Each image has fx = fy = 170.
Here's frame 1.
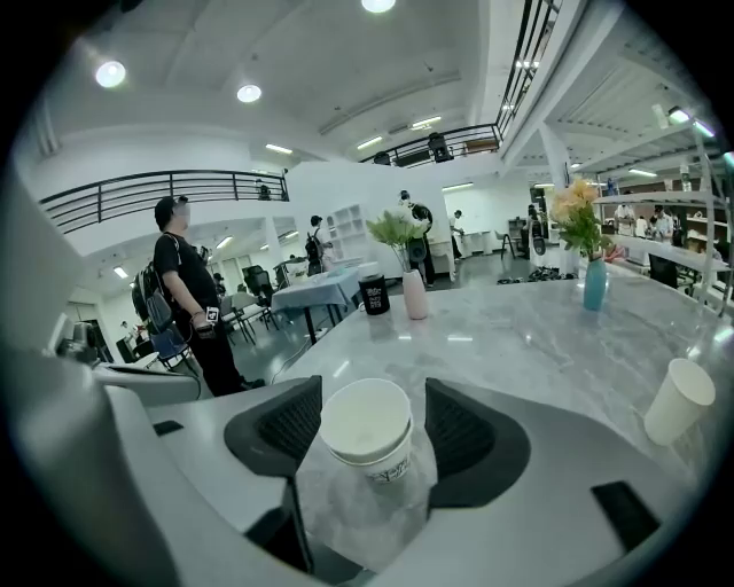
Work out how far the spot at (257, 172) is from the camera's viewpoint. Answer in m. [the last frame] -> 3.59
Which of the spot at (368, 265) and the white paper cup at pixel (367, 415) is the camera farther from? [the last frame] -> spot at (368, 265)
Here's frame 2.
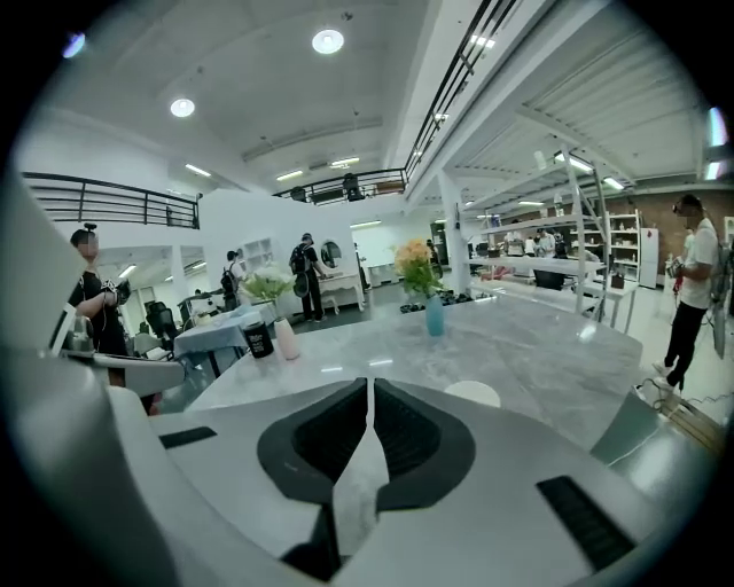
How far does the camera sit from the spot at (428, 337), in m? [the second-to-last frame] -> 0.36
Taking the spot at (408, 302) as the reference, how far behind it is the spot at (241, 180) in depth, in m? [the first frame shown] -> 2.55
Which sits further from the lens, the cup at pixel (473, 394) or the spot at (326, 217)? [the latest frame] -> spot at (326, 217)
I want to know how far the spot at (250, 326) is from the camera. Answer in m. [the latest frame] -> 0.52
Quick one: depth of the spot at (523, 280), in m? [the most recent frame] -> 2.21
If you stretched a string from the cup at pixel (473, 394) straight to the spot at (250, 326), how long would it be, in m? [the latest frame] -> 0.64
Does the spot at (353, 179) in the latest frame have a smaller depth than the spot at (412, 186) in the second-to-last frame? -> No.
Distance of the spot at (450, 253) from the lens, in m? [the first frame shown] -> 3.03
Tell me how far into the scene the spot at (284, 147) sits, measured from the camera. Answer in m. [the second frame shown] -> 4.16
